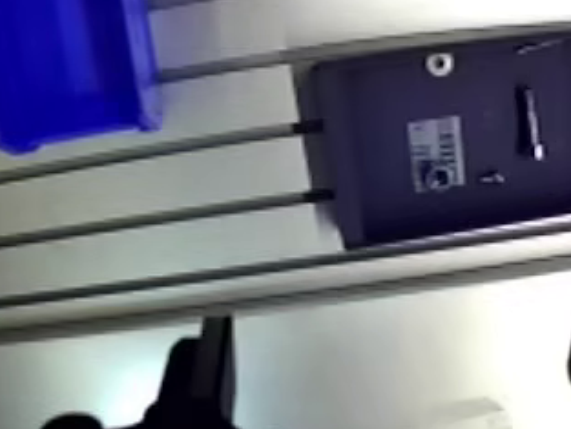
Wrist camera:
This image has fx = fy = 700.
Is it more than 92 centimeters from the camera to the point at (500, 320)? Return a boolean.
false

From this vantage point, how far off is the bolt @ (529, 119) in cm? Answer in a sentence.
It's 45.9 centimeters away.

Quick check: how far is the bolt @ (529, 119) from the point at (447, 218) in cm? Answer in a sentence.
I get 9.2 centimeters.

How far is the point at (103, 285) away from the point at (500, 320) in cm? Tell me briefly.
30.7 centimeters

